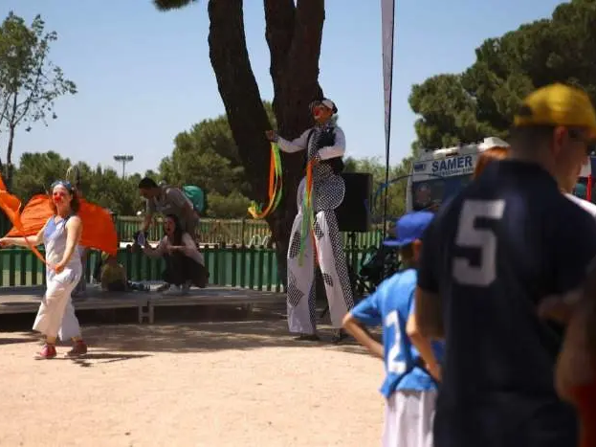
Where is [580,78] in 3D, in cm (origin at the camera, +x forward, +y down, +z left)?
(3527, -475, -921)

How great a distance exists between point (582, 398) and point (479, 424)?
27.4 inches

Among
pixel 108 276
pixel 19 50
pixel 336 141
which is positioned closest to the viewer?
pixel 336 141

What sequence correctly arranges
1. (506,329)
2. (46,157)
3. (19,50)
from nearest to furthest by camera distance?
(506,329), (19,50), (46,157)

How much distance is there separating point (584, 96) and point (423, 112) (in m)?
42.9

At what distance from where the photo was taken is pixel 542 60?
121 feet

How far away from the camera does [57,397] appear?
770cm

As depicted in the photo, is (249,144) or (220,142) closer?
(249,144)

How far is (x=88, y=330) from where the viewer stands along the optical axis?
11901 millimetres

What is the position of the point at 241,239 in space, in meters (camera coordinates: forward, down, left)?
(37.90, 0.58, 2.00)

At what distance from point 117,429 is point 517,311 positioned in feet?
15.4

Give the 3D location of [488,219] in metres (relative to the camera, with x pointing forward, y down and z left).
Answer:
(2.44, -0.01, -0.43)

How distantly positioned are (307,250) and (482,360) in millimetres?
8561

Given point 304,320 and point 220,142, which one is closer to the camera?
point 304,320

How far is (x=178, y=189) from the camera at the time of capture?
45.8ft

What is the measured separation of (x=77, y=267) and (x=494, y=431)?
7.65 meters

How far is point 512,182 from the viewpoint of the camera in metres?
2.45

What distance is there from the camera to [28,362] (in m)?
9.45

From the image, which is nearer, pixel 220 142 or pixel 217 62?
pixel 217 62

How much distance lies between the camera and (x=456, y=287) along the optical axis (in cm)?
250

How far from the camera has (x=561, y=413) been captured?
2.30 m

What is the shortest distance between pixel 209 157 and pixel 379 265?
3952 centimetres

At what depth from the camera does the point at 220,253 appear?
17.2m
